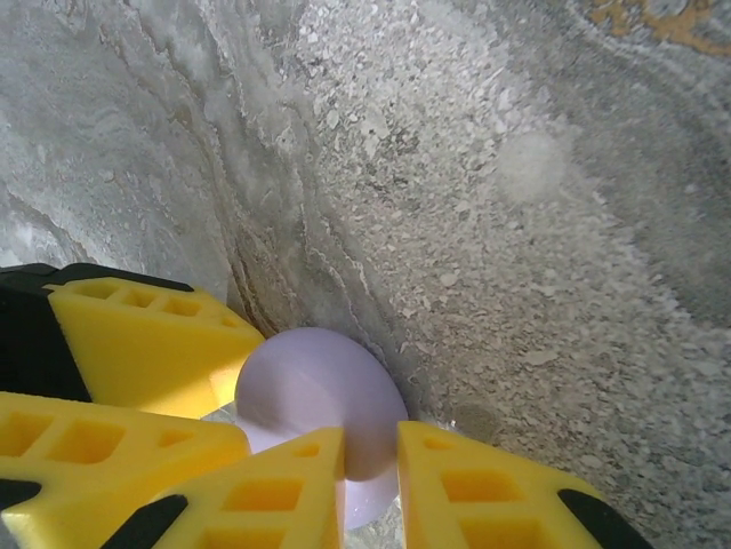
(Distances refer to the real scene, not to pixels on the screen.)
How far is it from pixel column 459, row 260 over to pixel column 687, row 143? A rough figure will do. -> 4 centimeters
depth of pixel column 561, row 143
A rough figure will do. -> 7 centimeters
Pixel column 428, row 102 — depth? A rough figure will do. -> 9 centimeters
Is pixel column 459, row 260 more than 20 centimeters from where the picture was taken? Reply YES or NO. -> NO
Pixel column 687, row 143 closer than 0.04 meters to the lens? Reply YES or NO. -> NO
